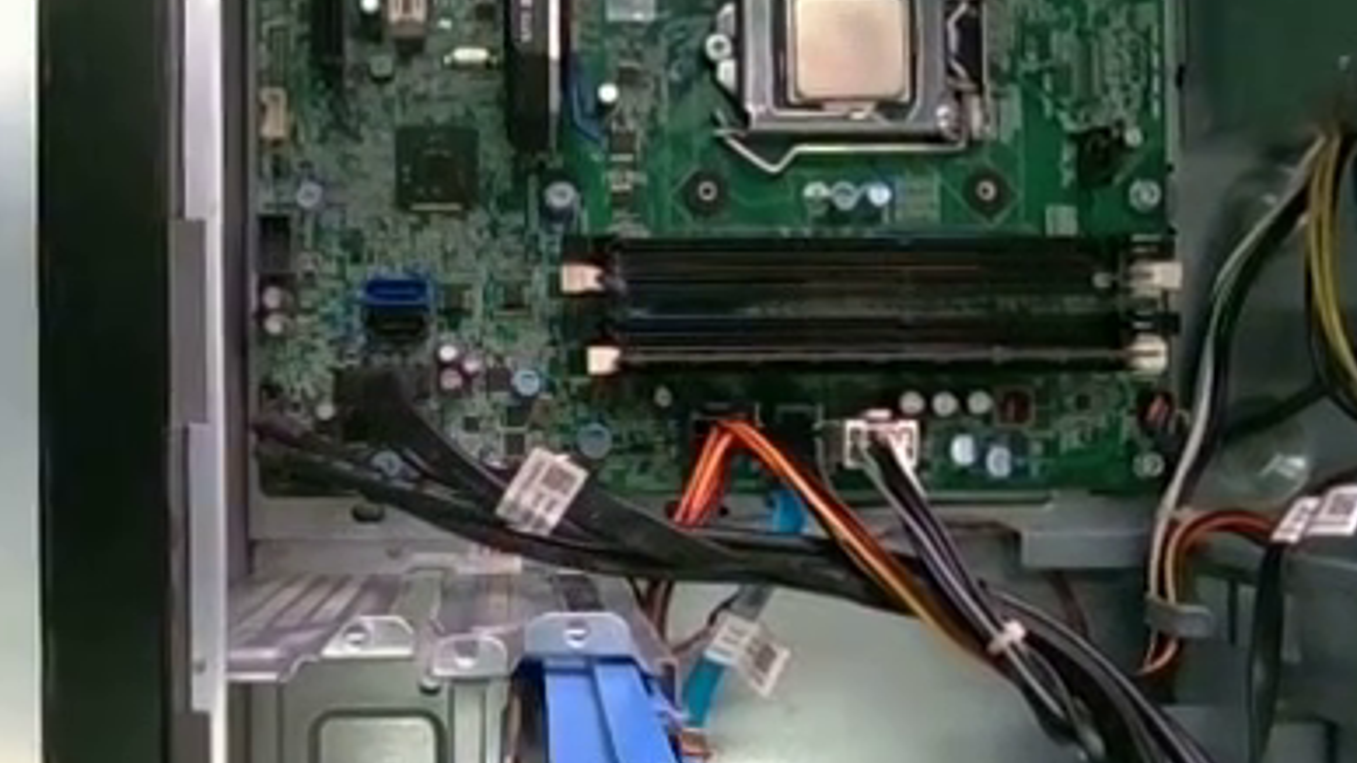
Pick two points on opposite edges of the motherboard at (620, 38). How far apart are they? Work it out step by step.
Actual size ≈ 24.3 cm
Opposite edges: (257, 35), (1163, 44)
Size in the image = sqrt((1163 - 257)^2 + (44 - 35)^2) = 906 px
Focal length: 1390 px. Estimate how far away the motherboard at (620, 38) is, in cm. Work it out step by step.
Depth = focal length * actual size / size in the image = 1390 * 24.3 / 906 = 37.3 cm
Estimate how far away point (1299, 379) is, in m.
0.380
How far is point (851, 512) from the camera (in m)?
0.318
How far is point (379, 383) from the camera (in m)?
0.318
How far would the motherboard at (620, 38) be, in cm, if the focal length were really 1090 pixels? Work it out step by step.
Depth = focal length * actual size / size in the image = 1090 * 24.3 / 906 = 29.2 cm
